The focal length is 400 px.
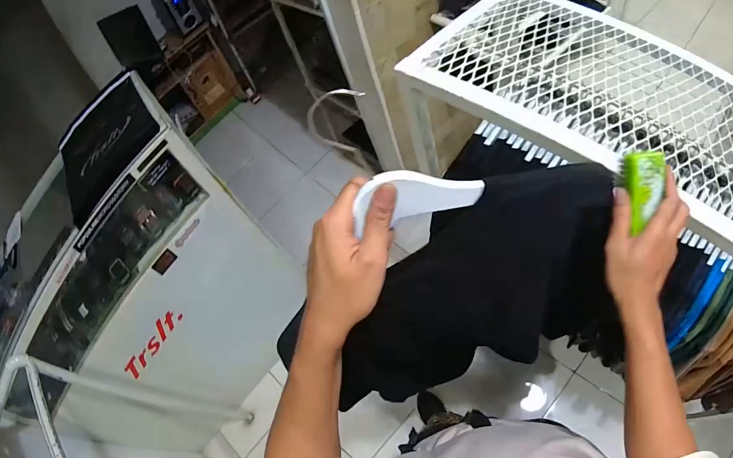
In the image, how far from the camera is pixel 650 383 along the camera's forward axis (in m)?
0.317

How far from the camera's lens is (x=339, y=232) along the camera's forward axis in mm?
326

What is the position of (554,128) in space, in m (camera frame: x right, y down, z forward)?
(0.270, -0.150, 0.526)

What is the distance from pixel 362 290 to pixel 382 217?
0.198ft

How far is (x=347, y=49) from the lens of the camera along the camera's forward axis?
1125mm

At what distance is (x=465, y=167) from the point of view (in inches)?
31.81

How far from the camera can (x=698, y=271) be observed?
0.538 metres

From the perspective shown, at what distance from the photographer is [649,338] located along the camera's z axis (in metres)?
0.324

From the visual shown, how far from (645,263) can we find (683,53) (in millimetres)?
535

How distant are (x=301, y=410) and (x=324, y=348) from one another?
0.229 ft

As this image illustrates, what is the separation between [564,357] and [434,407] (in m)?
0.533

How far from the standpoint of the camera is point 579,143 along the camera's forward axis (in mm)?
502

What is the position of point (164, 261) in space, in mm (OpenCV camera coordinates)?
(-542, 80, 956)

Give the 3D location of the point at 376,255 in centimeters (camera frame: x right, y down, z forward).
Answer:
(0.8, 2.1, 31.7)

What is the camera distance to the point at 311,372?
1.109 ft

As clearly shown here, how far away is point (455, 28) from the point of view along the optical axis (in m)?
0.699

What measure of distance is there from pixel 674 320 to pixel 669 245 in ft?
1.228
